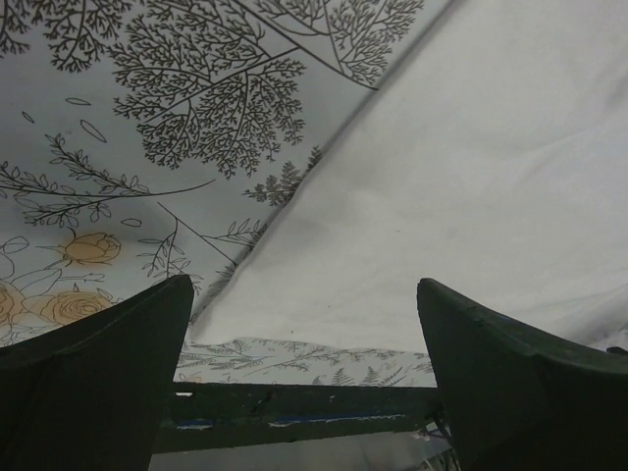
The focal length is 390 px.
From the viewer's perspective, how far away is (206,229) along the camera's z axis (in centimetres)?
15.8

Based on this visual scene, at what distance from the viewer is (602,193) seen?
0.745ft

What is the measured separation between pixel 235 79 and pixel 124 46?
31 mm

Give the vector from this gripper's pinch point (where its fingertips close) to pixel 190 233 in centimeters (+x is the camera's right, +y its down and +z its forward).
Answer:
(-4.6, -2.0, 0.7)

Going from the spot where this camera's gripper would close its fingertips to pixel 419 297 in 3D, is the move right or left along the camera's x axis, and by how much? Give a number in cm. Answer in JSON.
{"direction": "right", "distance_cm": 4.5}

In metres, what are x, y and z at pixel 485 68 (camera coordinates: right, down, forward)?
(0.066, -0.063, 0.140)

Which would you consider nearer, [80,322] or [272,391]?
[80,322]

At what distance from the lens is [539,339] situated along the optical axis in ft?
0.286

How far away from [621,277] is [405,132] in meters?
0.318

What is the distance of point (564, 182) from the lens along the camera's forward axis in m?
0.206

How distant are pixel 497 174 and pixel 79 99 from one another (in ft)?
0.572

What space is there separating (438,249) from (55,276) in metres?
0.186

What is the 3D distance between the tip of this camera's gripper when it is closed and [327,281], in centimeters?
5.8

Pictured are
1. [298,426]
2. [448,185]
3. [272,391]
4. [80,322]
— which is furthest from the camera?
[298,426]

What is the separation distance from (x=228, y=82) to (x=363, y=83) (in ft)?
0.150

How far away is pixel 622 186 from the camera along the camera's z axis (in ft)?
0.748

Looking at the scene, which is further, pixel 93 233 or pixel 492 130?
pixel 492 130

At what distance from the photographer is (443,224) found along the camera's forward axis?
0.656 feet

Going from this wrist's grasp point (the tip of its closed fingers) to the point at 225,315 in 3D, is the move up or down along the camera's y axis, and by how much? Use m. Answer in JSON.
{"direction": "down", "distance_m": 0.020}

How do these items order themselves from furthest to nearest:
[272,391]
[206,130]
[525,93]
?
[272,391]
[525,93]
[206,130]

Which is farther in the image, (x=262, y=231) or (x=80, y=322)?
(x=262, y=231)

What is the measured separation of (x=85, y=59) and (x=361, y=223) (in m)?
0.123

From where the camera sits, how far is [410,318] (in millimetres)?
271

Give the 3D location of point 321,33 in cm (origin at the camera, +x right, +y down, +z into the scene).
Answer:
(0.5, -6.1, 11.4)

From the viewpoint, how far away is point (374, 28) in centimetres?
11.8

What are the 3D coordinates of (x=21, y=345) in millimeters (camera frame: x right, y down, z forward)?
(-60, 22, 80)

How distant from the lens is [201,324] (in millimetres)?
194
